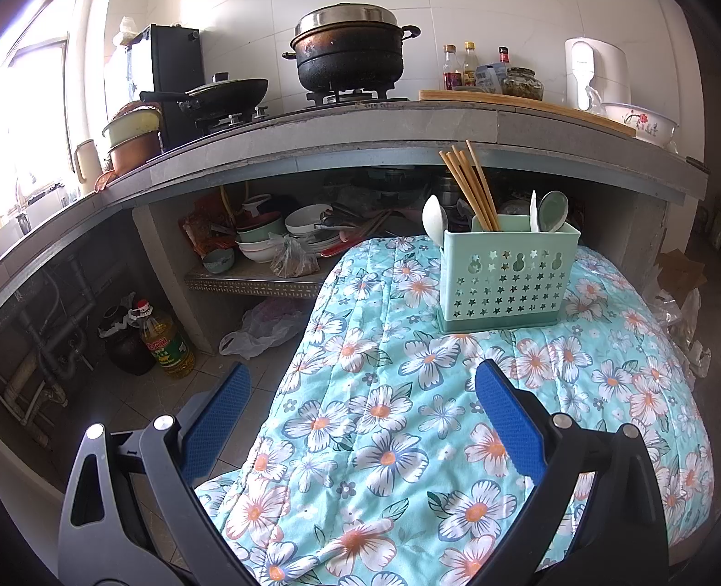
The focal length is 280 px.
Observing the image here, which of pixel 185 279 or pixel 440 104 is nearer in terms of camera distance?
pixel 440 104

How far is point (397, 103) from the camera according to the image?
37.1 cm

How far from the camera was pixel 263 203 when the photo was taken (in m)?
1.021

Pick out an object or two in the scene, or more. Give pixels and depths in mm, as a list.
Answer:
- floral quilt (390, 454): 235 mm

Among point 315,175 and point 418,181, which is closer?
point 418,181

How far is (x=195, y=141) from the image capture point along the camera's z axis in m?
0.492

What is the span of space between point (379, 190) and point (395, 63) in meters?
0.421

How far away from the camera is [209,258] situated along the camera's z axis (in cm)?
83.2

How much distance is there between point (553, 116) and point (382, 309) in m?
0.429

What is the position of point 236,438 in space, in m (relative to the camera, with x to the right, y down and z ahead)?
(-0.393, 0.462, 0.745)

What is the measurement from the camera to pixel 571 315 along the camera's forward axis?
34.2 centimetres

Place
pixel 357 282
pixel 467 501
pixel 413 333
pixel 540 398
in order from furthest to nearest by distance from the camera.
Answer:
pixel 357 282 > pixel 413 333 > pixel 540 398 > pixel 467 501

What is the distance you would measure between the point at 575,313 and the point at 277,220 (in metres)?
0.789

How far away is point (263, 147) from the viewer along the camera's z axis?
1.502ft

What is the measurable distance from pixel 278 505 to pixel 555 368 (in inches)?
13.25

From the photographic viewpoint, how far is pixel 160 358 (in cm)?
86.3

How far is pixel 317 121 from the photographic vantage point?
0.414m

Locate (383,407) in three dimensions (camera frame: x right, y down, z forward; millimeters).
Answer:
(24, 122, 282)
